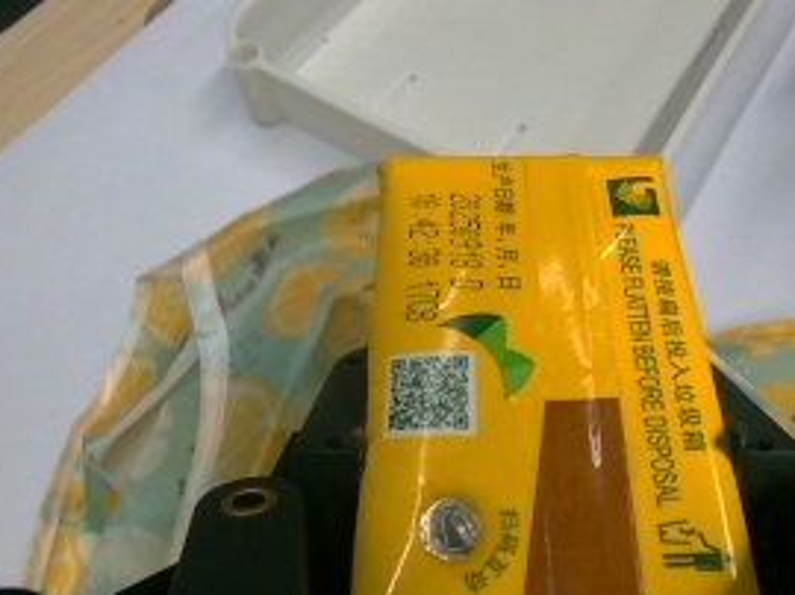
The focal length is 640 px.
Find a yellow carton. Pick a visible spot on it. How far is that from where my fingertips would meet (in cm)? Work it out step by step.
Where the fingertips would meet: at (517, 396), depth ~ 11.4 cm
Yellow carton: at (552, 546), depth ~ 6.8 cm
Ahead = object depth - fingertip depth = 6.8 - 11.4 = -4.6 cm
Right of the fingertips ~ 0.0 cm
Down from the fingertips ~ 1.3 cm
Distance = sqrt(ahead**2 + right**2 + down**2) = sqrt((-4.6)**2 + 0.0**2 + 1.3**2) = 4.8 cm
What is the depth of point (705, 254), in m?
0.281
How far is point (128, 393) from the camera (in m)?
0.230
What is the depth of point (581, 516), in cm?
6.9
